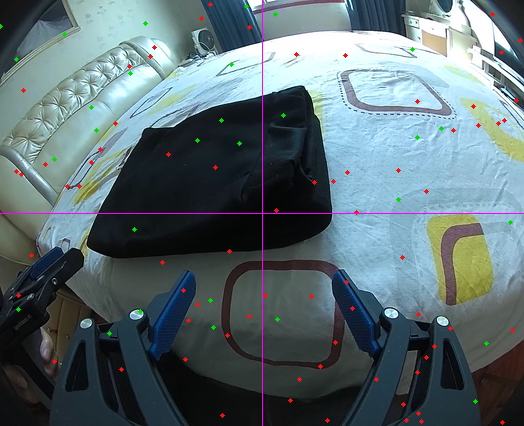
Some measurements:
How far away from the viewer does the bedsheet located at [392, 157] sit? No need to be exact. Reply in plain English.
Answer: Somewhere near 0.17 m.
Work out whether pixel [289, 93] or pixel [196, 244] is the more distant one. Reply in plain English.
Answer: Pixel [289, 93] is the farther one.
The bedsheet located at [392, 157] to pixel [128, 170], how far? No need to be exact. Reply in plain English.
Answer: About 0.36 m, straight-line.
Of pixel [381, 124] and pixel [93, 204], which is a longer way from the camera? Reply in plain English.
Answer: Pixel [93, 204], I'd say.
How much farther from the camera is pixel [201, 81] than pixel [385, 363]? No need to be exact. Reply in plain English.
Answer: That's about 0.61 m.
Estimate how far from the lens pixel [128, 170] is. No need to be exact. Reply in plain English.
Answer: It's about 0.26 m away.
